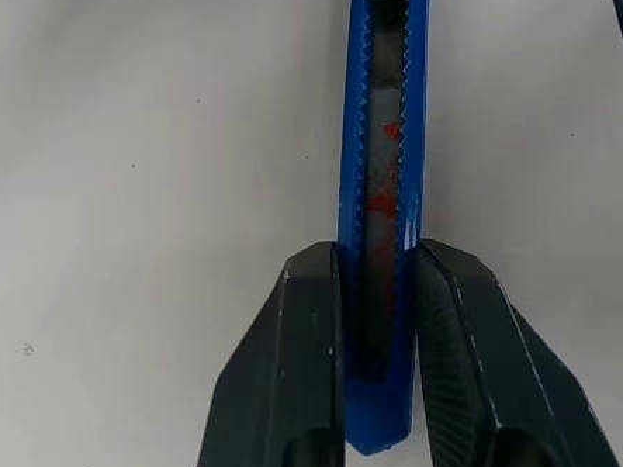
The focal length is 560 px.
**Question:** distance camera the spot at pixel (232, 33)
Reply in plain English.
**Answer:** The depth is 0.12 m.

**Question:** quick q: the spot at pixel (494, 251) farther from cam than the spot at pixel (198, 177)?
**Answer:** no

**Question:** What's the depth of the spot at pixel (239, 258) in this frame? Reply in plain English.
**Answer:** Roughly 0.11 m from the viewpoint.

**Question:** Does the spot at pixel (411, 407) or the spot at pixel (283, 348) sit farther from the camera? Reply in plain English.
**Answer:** The spot at pixel (411, 407) is further away.

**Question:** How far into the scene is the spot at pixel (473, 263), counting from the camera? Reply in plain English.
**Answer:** The spot at pixel (473, 263) sits about 0.09 m away.

